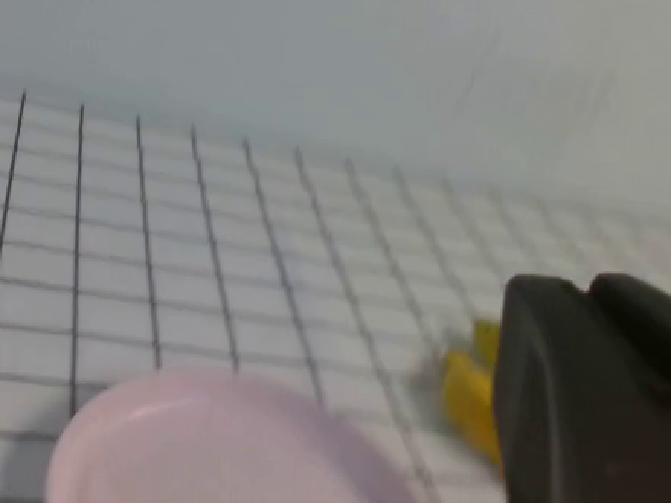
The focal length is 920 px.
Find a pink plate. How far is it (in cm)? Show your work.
Pixel: (202, 441)
Edge pixels: (61, 435), (362, 435)
Size in the image = 362 - 61 = 301 px
True size: about 15.7 cm
Distance = focal length * true size / size in the image = 920 * 15.7 / 301 = 48.0 cm
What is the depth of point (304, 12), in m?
0.73
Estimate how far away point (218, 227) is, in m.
0.65
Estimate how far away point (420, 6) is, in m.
0.74
